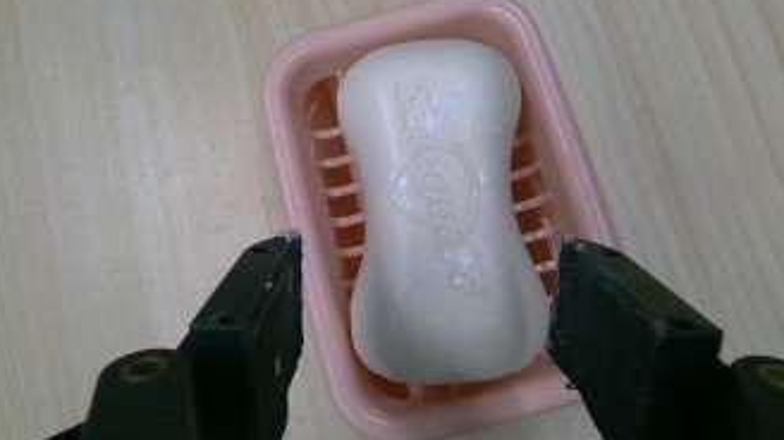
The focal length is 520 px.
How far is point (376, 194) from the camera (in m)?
0.134
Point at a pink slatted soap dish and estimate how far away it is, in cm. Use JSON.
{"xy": [290, 96], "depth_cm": 15.3}
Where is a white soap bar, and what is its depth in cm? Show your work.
Position in the image: (438, 216)
Edge pixels: (431, 42), (453, 383)
Apparent size = sqrt((453 - 431)**2 + (383 - 42)**2) = 342 px
Real size ~ 8.9 cm
Distance = focal length * real size / apparent size = 520 * 8.9 / 342 = 13.5 cm
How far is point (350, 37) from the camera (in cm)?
15.3
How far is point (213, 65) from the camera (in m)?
0.191
